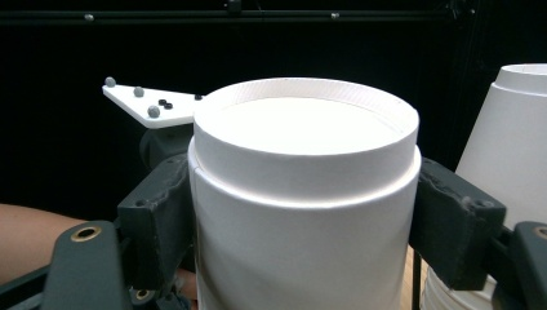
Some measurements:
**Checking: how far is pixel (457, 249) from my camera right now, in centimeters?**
7

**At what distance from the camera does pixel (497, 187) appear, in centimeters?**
17

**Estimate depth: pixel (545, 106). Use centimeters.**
15

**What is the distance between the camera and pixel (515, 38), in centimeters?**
108

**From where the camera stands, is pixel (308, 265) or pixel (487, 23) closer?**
pixel (308, 265)

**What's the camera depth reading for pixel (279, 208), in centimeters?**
6

